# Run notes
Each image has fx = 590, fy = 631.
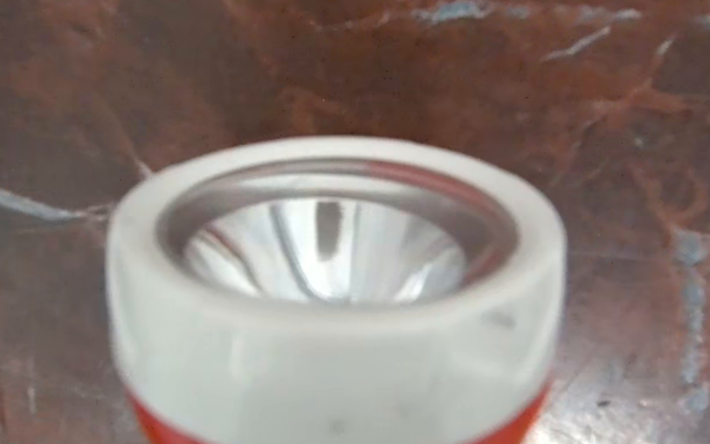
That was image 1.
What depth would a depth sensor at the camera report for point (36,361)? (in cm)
I'd say 9.9 centimeters.
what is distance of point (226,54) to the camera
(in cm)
Roughly 8.3 centimeters from the viewpoint.
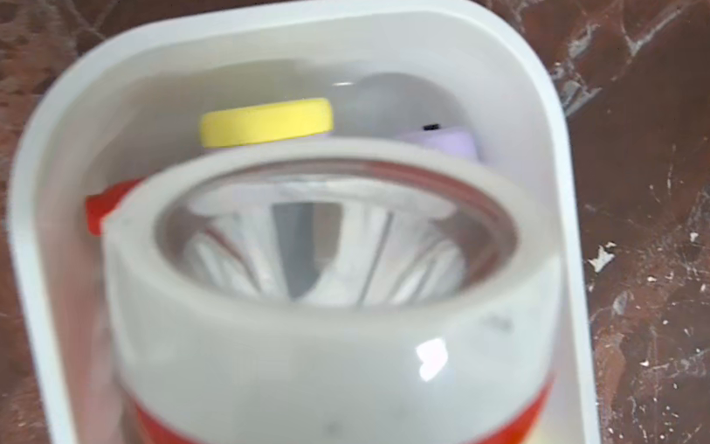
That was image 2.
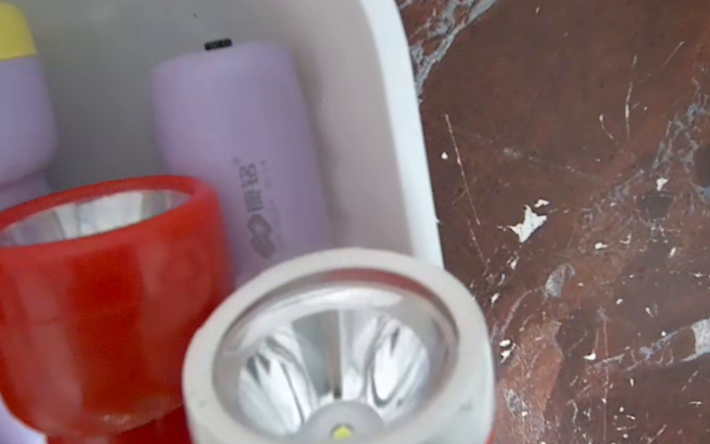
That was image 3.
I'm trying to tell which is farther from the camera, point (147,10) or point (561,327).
point (561,327)
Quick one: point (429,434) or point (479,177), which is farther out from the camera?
Point (479,177) is the more distant one.
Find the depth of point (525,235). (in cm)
It's roughly 19.6 centimeters from the lens.
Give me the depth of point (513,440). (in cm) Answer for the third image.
Around 21.1 centimeters.
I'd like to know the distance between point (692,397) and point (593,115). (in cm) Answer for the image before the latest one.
Just about 14.3 centimeters.
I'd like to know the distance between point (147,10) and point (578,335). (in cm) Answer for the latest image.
That's roughly 17.0 centimeters.
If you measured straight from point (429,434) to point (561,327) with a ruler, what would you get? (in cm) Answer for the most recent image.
That's roughly 13.9 centimeters.
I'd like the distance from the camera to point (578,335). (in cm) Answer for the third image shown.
21.0 centimeters, roughly.
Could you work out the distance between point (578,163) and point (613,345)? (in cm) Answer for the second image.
They're about 8.4 centimeters apart.
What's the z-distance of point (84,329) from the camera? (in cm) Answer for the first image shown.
It's 9.7 centimeters away.
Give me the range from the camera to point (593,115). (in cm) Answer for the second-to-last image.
Roughly 26.7 centimeters from the viewpoint.
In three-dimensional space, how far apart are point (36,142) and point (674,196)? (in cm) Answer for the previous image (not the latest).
Roughly 27.0 centimeters in a straight line.
